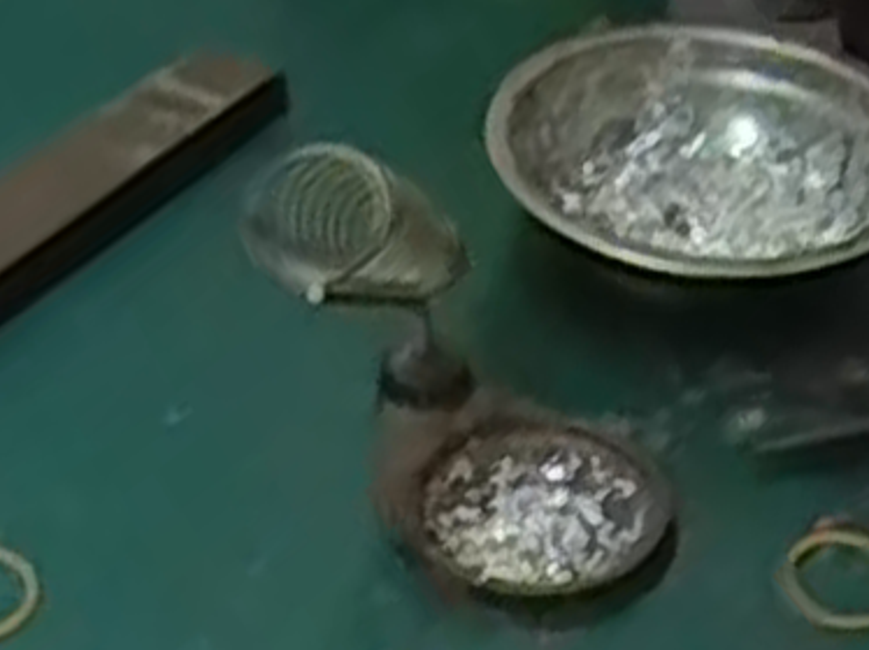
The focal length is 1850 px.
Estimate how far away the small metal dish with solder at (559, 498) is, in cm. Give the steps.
Edges: (417, 507), (672, 507)
True size ≈ 6.4 cm
Size in the image = 672 − 417 = 255 px
Depth = focal length × true size ÷ size in the image = 1850 × 6.4 ÷ 255 = 46.4 cm
